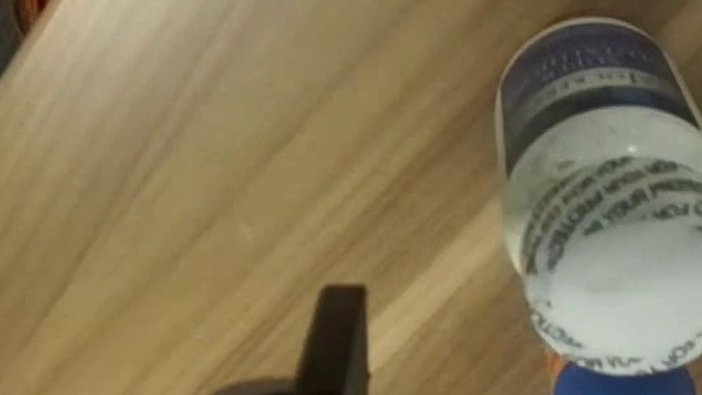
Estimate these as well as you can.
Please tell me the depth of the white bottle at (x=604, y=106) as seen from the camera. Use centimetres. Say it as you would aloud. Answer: Eighteen centimetres
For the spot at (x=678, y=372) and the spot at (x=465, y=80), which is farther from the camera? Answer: The spot at (x=465, y=80)
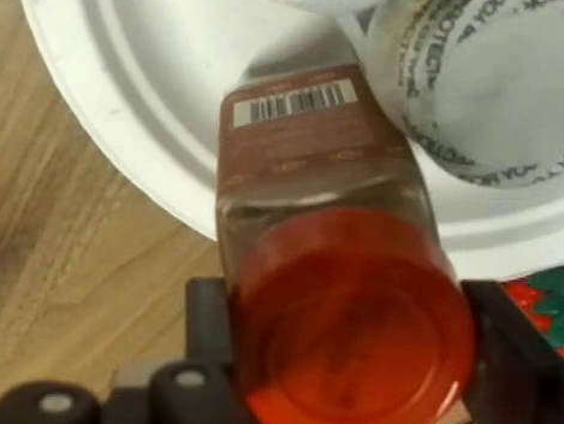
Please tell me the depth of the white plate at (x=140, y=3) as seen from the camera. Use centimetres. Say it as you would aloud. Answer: Twenty-three centimetres
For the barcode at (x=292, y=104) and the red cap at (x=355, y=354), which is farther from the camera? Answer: The barcode
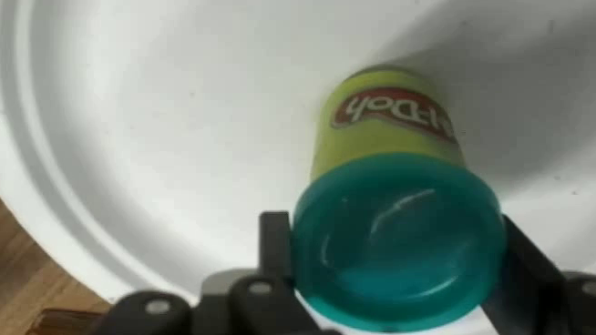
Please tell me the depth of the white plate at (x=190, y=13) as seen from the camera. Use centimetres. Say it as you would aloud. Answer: Eighteen centimetres
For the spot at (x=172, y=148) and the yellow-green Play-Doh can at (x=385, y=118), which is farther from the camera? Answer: The spot at (x=172, y=148)
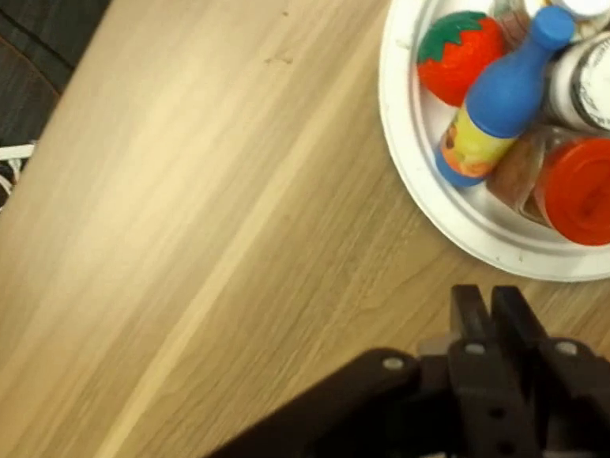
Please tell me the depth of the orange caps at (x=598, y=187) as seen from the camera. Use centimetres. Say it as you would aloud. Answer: Twenty-two centimetres
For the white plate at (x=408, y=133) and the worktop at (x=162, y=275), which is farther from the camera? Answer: The worktop
